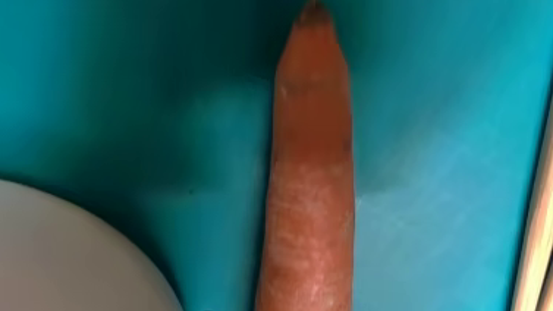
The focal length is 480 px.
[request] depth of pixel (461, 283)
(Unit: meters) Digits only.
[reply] 0.127
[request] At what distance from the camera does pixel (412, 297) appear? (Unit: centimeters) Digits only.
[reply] 13.0
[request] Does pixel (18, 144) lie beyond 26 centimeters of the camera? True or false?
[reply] False
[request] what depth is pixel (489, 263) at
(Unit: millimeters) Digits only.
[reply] 123
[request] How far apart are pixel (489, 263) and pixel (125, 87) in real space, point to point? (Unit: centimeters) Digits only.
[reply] 10.2
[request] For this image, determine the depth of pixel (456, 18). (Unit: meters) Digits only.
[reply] 0.096
